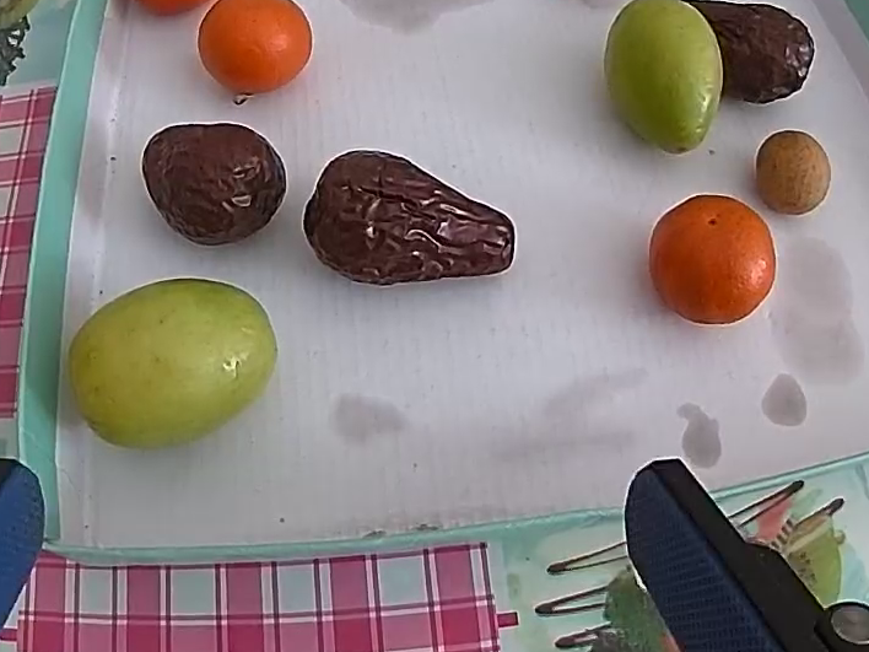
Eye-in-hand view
> which one's actually smaller, the small brown round fruit @ (x=793, y=171) or the green fruit @ (x=172, y=359)?
the small brown round fruit
> If the robot picked up the green fruit @ (x=172, y=359), would it need to carry it left or right to reach the small brown round fruit @ (x=793, y=171)?
right
> The dark brown fruit @ (x=383, y=220) stays put; if you carried the small brown round fruit @ (x=793, y=171) there, would you move it right or left across the image?
left
> With an aperture of 7 cm, is the gripper too narrow for the dark brown fruit @ (x=383, y=220)? Reply YES or NO.
NO
> Up or down in the image: which way must the green fruit @ (x=172, y=359) move to reach the small brown round fruit @ (x=793, y=171)?
up
> Which way does the green fruit @ (x=172, y=359) have to go in the picture to reach the dark brown fruit @ (x=383, y=220)? Up or down?
up
